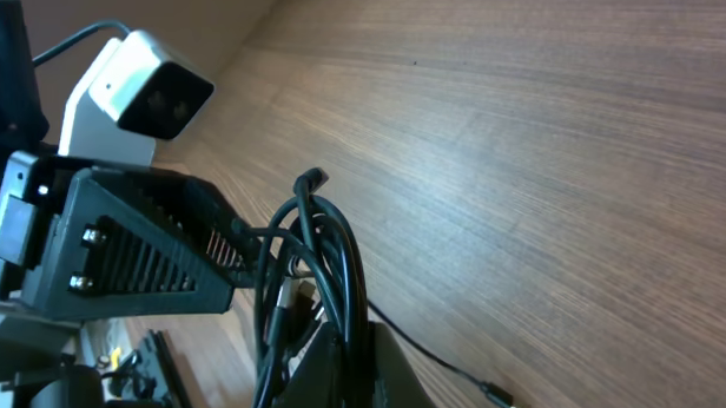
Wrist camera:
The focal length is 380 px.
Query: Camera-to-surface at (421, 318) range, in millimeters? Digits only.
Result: 334
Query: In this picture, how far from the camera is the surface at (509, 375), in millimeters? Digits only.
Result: 280
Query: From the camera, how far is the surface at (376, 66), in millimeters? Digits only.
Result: 527
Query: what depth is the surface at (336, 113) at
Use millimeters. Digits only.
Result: 529
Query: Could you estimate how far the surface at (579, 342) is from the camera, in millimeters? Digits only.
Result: 266
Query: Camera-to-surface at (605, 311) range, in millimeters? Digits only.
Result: 265
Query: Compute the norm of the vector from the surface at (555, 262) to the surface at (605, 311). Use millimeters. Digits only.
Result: 47
